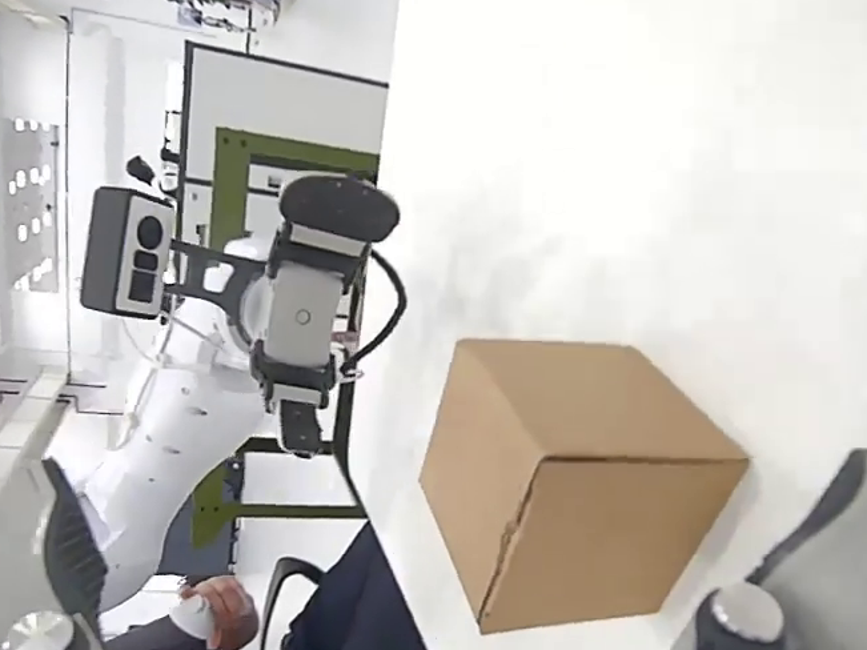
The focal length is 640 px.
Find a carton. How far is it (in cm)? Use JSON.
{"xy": [577, 477], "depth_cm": 20.3}
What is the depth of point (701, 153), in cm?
23.6
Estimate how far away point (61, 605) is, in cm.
8.9
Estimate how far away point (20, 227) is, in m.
6.464
